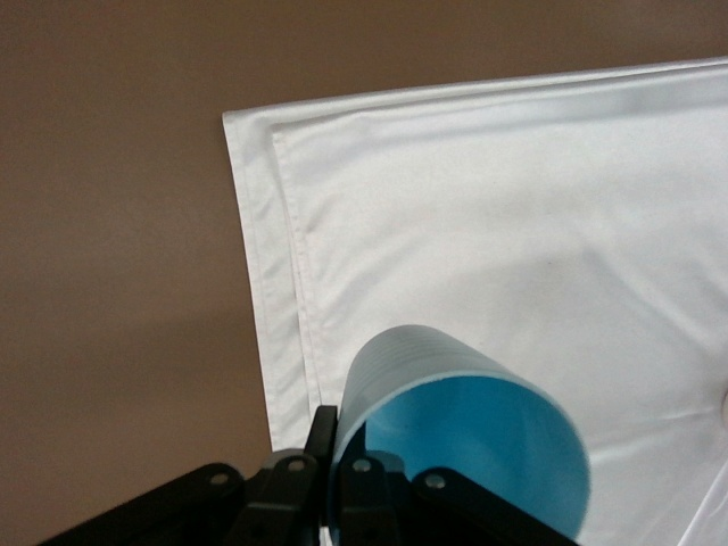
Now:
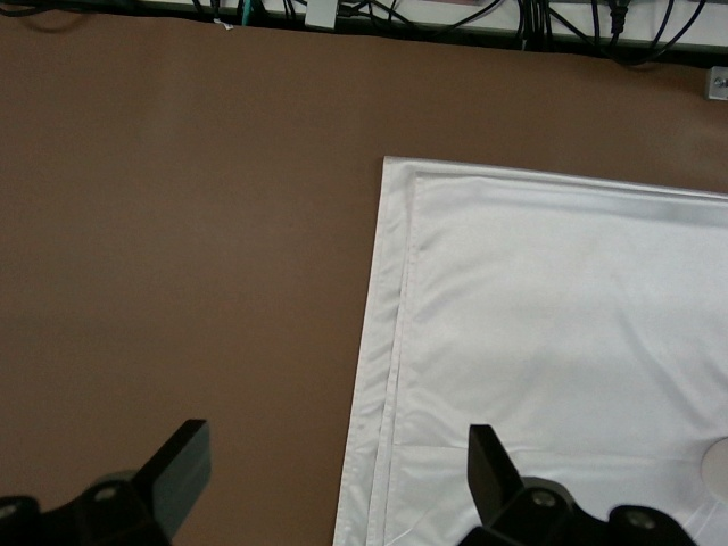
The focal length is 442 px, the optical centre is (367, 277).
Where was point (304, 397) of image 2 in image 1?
[208, 458]
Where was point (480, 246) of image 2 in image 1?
[388, 207]
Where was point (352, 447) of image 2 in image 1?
hidden
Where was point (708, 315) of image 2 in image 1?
[700, 228]
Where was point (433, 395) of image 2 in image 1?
hidden
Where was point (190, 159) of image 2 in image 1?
out of view
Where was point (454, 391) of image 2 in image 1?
hidden
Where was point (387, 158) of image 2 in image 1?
[226, 116]
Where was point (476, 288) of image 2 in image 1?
[395, 265]
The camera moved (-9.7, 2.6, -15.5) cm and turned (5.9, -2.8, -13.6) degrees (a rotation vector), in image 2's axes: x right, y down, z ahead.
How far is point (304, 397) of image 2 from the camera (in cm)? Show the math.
Match in image 1: (208, 458)
Lens distortion: small
With the camera's turn undone = (208, 458) rotated by (-5.9, 2.8, 13.6) degrees = (181, 467)
Shift in x = 181 - 304 = -123 px
Pixels from centre = 181 - 367 = -186 px
Depth = (focal length * move right - pixels from centre * move ahead) / shift = (442 * (-9.7) - (-186) * (-15.5)) / (-123) = (-4287.4 - 2883) / (-123) = -7170.4 / (-123) = 58.3 cm
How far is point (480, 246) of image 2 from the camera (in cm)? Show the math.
Match in image 1: (388, 207)
Lens distortion: small
With the camera's turn undone = (388, 207) rotated by (-5.9, 2.8, 13.6) degrees = (420, 262)
Shift in x = 420 - 480 = -60 px
Pixels from centre = 420 - 367 = 53 px
Depth = (focal length * move right - pixels from centre * move ahead) / shift = (442 * (-9.7) - 53 * (-15.5)) / (-60) = (-4287.4 - (-821.5)) / (-60) = -3465.9 / (-60) = 57.8 cm
